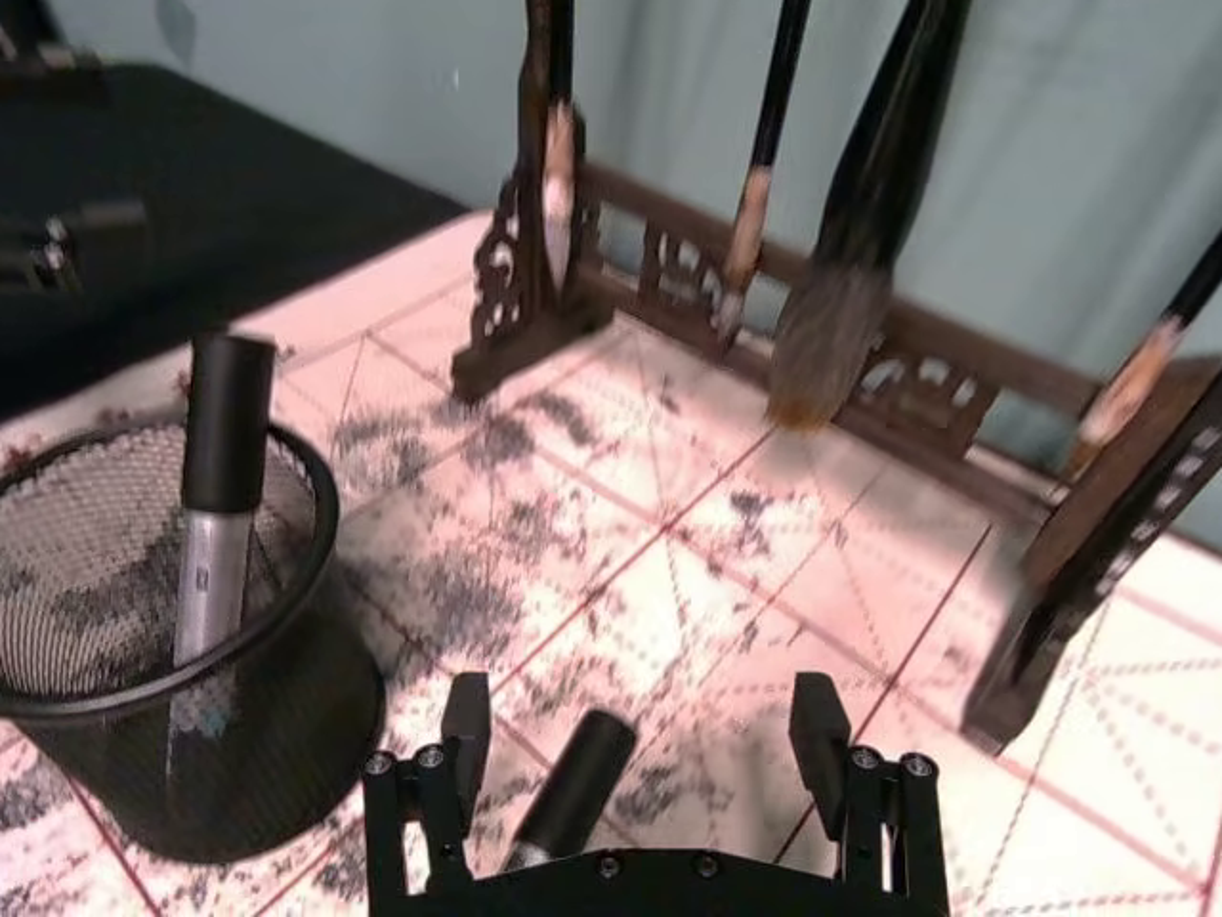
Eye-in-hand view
lens-to-pen holder distance (millimetres): 252
true width of the marker cap (millimetres): 18
object length the marker cap (millimetres): 43
